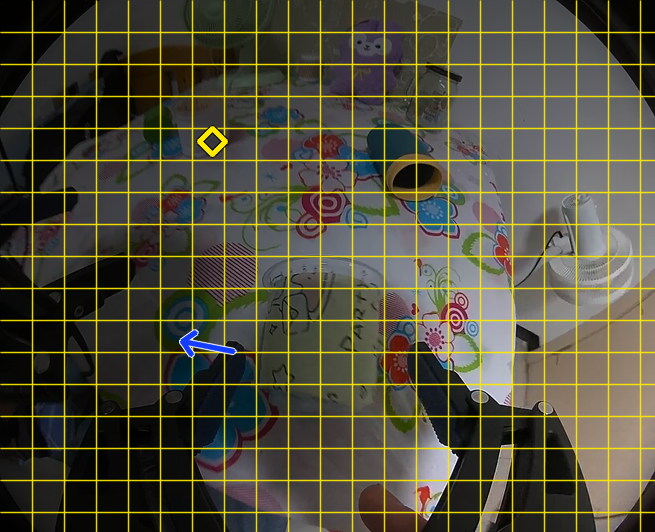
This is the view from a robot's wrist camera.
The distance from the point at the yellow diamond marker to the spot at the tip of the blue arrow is 0.24m.
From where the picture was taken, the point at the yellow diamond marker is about 0.26m away.
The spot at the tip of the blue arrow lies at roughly 0.16m from the camera.
